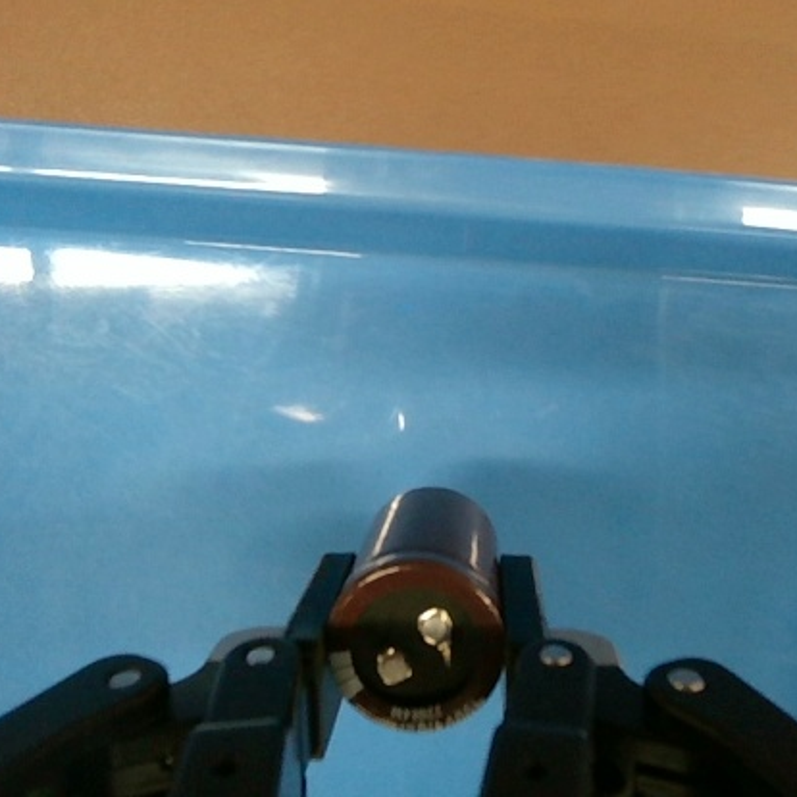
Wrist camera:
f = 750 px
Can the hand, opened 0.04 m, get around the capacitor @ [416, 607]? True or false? True.
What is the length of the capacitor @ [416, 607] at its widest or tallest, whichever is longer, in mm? It comes to about 47 mm.
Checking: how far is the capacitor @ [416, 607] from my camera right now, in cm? About 13 cm from the camera.
